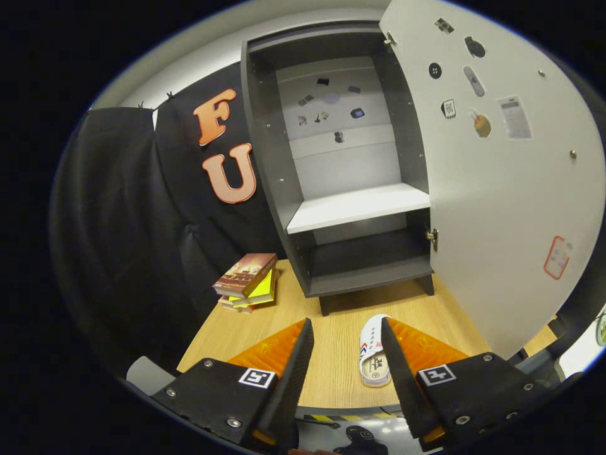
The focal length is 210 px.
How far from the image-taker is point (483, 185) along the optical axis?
0.197 m

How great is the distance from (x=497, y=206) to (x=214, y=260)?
1156 millimetres

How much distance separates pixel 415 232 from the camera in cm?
57.5

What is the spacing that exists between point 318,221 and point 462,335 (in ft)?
1.491

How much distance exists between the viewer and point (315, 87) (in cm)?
54.6

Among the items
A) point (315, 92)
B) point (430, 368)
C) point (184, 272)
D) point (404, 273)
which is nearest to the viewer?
point (430, 368)

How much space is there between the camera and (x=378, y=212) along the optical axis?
413mm

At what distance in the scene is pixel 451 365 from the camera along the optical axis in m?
0.053

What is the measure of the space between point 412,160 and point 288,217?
371 mm

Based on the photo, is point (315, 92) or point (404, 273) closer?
point (404, 273)

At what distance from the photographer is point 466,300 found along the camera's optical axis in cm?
28.4

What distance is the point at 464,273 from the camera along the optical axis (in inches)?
11.28

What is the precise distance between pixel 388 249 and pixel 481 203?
382 mm

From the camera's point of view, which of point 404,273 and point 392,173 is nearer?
point 404,273

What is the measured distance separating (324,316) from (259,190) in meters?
0.617

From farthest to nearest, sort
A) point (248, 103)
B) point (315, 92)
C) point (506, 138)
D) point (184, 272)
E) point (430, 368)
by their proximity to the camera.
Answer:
1. point (184, 272)
2. point (315, 92)
3. point (248, 103)
4. point (506, 138)
5. point (430, 368)

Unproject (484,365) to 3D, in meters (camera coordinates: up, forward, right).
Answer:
(-0.072, 0.042, 0.075)

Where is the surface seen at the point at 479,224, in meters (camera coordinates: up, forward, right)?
(0.008, 0.227, 0.260)

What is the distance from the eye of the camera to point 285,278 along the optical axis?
774 mm

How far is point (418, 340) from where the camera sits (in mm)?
91

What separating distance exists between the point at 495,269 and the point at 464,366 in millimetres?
251

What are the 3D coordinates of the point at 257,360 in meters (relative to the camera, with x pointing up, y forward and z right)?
(-0.082, 0.090, -0.030)

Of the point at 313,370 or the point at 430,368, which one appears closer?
the point at 430,368
